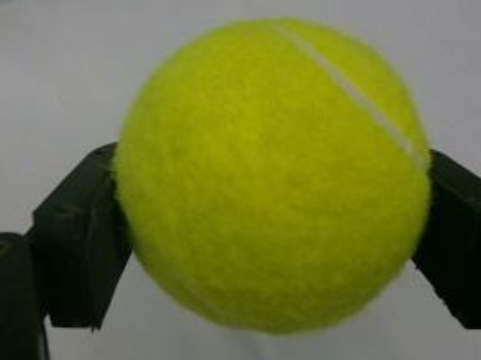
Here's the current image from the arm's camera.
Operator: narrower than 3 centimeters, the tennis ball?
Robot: Nope.
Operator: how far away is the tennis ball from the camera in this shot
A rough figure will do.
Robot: Roughly 6 centimeters.
